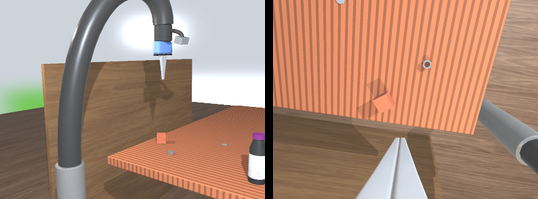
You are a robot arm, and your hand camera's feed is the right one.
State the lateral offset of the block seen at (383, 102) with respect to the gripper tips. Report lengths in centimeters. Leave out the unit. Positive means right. -5.4
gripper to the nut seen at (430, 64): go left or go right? right
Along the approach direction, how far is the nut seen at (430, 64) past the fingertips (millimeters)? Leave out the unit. 249
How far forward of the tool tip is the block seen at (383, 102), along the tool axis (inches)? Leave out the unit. 8.9
